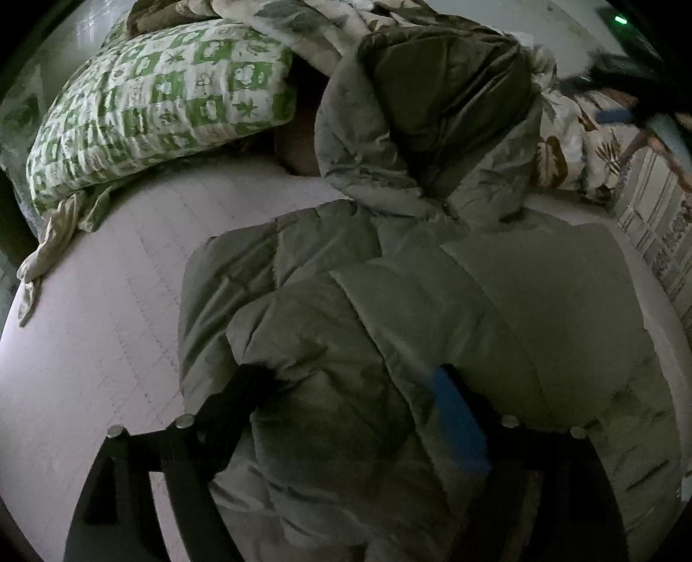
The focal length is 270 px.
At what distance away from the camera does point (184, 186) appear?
0.981 feet

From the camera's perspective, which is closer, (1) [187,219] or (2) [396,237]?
(2) [396,237]

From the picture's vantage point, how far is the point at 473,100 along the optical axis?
8.42 inches

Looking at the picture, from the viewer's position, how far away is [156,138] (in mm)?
216

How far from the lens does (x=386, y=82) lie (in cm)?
19.8

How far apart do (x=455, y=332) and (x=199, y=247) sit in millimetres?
171

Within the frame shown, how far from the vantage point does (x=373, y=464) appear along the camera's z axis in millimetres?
86

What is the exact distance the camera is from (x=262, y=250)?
16.4 cm

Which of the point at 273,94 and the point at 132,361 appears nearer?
the point at 132,361

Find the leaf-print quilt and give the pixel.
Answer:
[562, 151]

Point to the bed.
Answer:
(108, 302)

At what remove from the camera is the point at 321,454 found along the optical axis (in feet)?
0.290

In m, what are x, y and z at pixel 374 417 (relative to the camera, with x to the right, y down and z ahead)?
(0.012, 0.048, 0.098)

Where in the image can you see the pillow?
(159, 108)

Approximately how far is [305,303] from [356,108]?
0.194 meters

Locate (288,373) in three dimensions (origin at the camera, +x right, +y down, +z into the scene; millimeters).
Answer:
(-24, 33, 109)

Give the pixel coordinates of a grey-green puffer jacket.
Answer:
(432, 302)

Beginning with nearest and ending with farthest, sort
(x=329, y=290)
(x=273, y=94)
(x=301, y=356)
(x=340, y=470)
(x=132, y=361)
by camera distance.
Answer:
(x=340, y=470) → (x=301, y=356) → (x=329, y=290) → (x=132, y=361) → (x=273, y=94)

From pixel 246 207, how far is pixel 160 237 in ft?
0.365

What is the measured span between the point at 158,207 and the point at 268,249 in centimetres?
24.1

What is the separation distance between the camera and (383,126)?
0.718 ft
